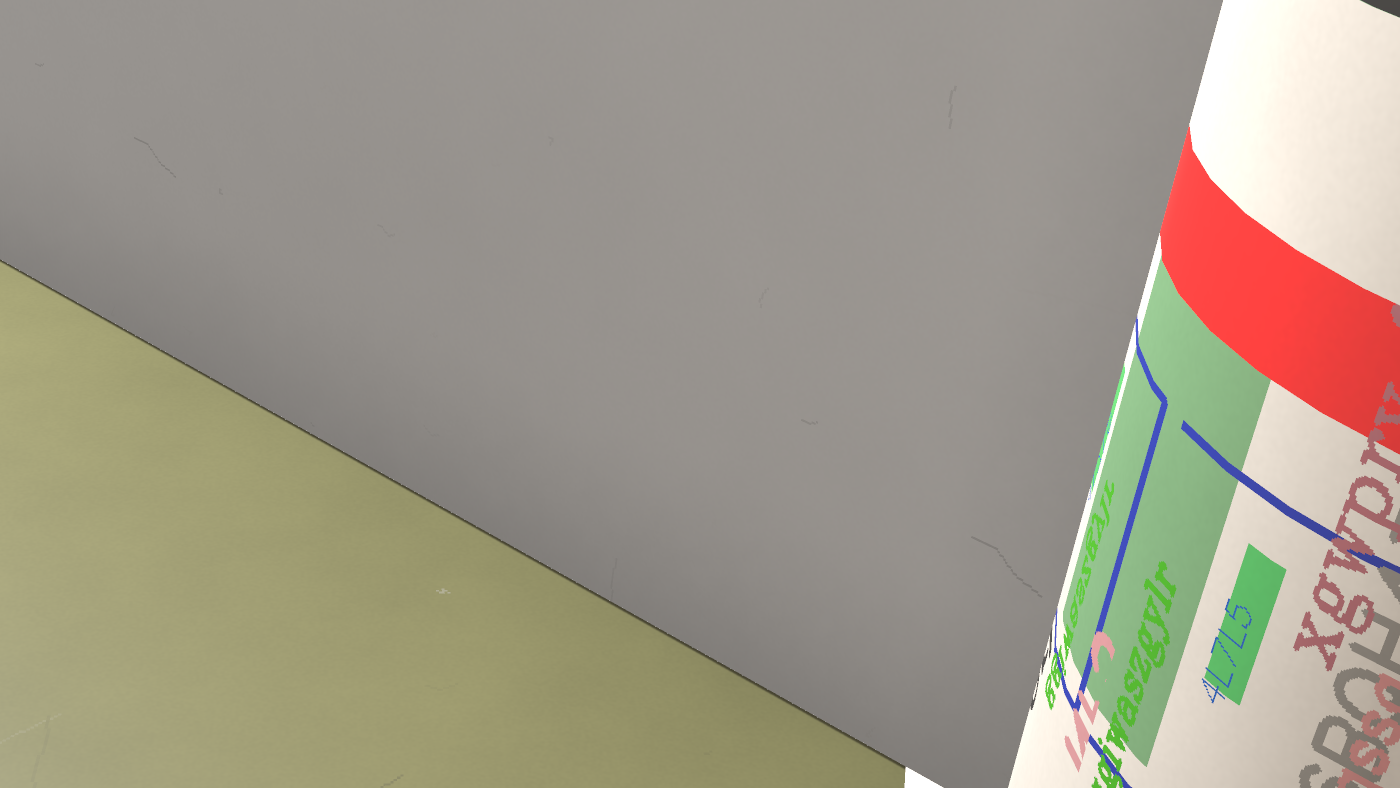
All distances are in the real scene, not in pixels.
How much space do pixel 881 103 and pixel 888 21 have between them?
0.039ft

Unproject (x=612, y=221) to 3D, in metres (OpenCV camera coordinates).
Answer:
(-0.014, -0.029, 0.290)

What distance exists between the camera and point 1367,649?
151 millimetres

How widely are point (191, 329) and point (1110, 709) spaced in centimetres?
24.8

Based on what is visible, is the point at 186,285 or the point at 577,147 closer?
the point at 577,147

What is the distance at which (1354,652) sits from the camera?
0.499 ft

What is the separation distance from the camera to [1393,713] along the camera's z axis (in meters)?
0.15

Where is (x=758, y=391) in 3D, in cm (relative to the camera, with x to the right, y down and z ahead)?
(0.9, 0.0, 28.3)

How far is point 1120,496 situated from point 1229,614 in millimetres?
21

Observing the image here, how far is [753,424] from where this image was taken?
0.937 feet

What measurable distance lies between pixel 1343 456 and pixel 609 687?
172mm

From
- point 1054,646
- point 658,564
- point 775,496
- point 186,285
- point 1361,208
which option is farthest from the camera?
point 186,285

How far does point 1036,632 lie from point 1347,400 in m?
0.12

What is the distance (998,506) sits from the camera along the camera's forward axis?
0.26 m

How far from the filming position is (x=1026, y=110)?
23.8cm

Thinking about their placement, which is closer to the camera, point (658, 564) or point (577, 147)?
point (577, 147)

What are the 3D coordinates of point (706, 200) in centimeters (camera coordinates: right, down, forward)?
(0.1, -3.1, 27.6)

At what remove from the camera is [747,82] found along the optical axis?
26.4 cm

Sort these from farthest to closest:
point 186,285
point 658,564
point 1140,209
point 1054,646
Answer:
1. point 186,285
2. point 658,564
3. point 1140,209
4. point 1054,646

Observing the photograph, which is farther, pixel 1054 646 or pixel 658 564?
pixel 658 564

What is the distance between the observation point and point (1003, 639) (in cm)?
26.9

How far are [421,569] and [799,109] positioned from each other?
11.8 cm

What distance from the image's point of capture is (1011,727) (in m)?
0.27
